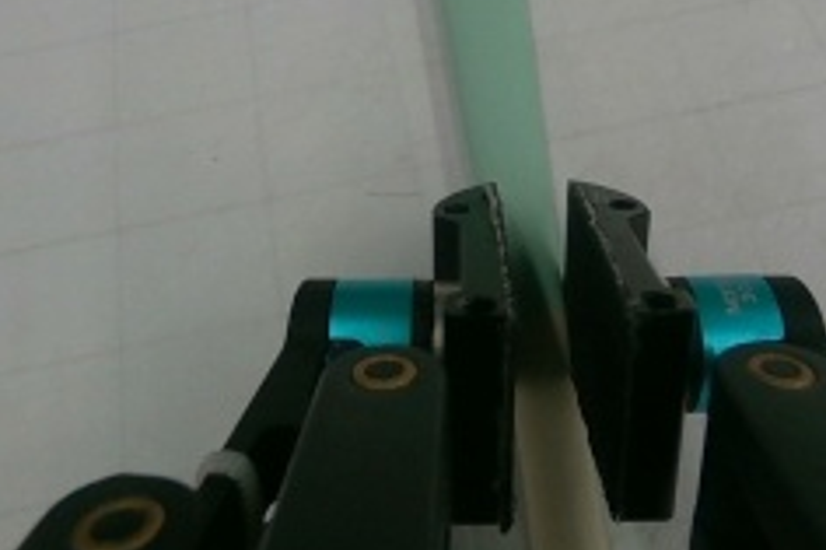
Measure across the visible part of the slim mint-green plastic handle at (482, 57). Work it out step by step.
Real size ≈ 1.5 cm
Endpoints: (445, 64), (535, 49)
Size in the image = √((535 - 445)² + (64 - 49)²) = 91 px
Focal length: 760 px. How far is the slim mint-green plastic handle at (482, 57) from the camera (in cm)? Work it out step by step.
Distance = focal length × real size / size in the image = 760 × 1.5 / 91 = 12.5 cm
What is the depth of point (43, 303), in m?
0.115
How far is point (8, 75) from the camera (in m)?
0.133
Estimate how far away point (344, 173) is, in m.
0.122
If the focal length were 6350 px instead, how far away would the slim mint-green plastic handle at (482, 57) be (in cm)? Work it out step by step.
Distance = focal length × real size / size in the image = 6350 × 1.5 / 91 = 104.7 cm
